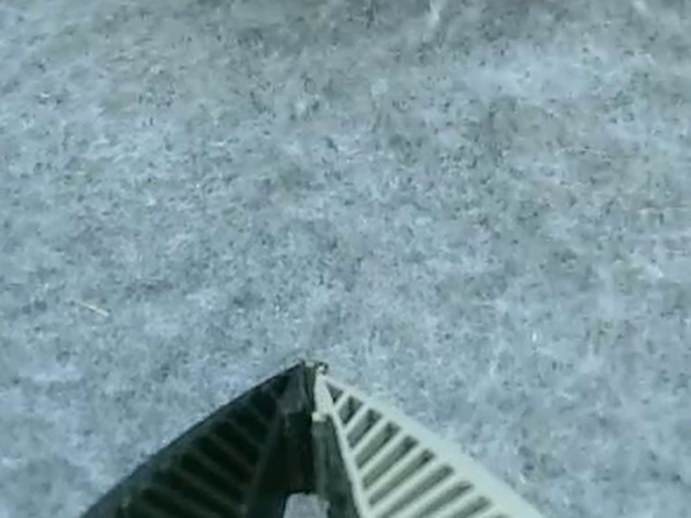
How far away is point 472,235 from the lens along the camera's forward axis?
13.8cm

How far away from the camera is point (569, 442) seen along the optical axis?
0.133 metres

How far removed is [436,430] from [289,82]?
67 mm

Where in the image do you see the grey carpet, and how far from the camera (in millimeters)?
[539, 123], 140 millimeters

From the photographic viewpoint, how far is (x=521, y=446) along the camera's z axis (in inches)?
5.26

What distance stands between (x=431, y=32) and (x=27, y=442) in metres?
0.101

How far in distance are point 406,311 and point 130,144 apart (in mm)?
58

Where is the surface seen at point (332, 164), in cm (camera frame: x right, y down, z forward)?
(-0.2, -1.7, 14.2)

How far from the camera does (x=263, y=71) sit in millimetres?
145

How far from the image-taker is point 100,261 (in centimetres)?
14.4

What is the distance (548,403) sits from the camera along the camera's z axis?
0.440ft

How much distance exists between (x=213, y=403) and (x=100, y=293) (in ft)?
0.093

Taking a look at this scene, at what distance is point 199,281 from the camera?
0.142 m

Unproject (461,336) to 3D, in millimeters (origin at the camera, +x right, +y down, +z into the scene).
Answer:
(20, 13, 137)

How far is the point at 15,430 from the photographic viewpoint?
14.1cm
